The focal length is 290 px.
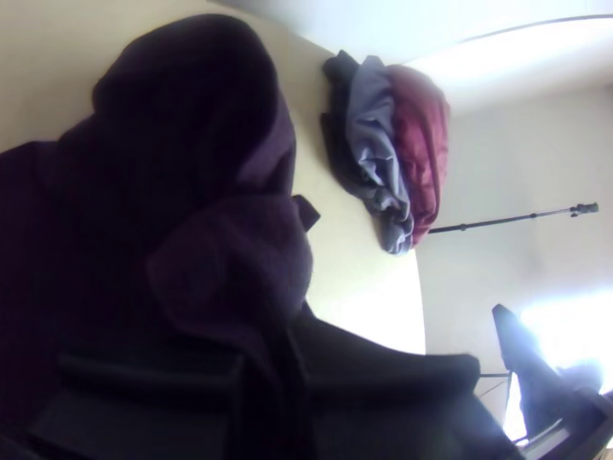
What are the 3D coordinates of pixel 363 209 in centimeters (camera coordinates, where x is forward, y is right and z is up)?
(39.2, 7.7, 2.8)

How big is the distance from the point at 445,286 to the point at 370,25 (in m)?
1.072

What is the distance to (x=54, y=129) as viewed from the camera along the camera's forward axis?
11.9cm

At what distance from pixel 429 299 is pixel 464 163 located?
62.6cm

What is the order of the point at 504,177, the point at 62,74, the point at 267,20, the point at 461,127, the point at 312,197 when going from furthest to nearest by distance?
1. the point at 461,127
2. the point at 504,177
3. the point at 267,20
4. the point at 312,197
5. the point at 62,74

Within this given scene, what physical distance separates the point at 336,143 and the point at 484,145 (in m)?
1.072

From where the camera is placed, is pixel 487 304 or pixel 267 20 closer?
pixel 267 20

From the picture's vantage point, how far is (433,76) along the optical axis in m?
0.846

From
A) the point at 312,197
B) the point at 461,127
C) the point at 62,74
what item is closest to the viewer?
the point at 62,74

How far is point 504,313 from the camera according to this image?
0.228 meters

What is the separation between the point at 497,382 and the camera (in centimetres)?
117.8

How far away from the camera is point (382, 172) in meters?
0.344

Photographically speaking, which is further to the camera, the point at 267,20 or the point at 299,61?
the point at 267,20

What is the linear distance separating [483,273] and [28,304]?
1326 mm

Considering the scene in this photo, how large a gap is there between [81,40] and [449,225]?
4.042ft

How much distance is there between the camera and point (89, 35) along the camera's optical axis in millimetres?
135

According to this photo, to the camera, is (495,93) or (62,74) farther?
(495,93)

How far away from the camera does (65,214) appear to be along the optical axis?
0.120 m

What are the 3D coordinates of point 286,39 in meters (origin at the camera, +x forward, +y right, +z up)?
(0.323, -0.018, 0.246)

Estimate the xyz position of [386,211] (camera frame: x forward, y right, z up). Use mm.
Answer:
(412, 116, 26)

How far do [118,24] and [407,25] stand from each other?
2.040 feet

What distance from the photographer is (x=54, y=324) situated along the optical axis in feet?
0.342

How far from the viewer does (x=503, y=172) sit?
3.263ft
